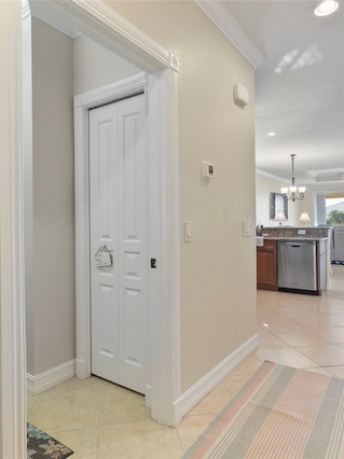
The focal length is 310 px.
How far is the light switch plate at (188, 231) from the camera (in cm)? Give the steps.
Opposite edges: (187, 220), (188, 242)
Actual span ≈ 13.3 cm
Span in pixels = sqrt((188 - 187)^2 + (242 - 220)^2) = 22 px
Distance from the camera = focal length * actual span / span in pixels = 310 * 13.3 / 22 = 187.4 cm
